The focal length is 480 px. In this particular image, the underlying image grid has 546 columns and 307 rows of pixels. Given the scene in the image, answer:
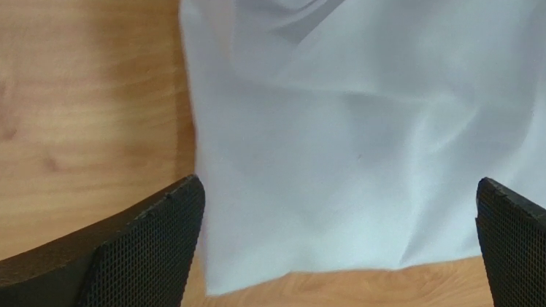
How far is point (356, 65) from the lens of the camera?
21.4 centimetres

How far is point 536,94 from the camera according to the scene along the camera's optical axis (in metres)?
0.246

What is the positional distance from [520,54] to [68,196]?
0.231 meters

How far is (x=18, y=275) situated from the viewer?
0.080 meters

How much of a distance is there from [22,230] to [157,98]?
0.081 m

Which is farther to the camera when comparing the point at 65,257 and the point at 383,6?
the point at 383,6

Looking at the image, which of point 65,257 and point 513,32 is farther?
point 513,32

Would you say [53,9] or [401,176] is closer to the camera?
[53,9]

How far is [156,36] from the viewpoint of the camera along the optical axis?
20.1cm

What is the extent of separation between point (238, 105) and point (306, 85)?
0.031 meters

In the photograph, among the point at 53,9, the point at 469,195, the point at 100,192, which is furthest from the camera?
the point at 469,195

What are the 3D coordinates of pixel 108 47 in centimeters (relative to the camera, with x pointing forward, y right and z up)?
(19.9, -6.5, 4.3)

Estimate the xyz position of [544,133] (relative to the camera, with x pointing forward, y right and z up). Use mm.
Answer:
(257, 158, 12)

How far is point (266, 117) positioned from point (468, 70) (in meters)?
0.107

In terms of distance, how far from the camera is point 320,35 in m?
0.204

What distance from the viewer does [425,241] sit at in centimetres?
25.5

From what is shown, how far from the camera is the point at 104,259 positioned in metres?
0.094

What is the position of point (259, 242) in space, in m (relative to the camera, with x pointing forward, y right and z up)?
(0.221, -0.005, -0.040)

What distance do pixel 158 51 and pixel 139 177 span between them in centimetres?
5.8

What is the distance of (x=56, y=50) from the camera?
7.70 inches

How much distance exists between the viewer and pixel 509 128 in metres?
0.248

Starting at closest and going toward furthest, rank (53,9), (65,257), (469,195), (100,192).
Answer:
(65,257) < (53,9) < (100,192) < (469,195)

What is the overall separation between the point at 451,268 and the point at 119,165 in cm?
21.0
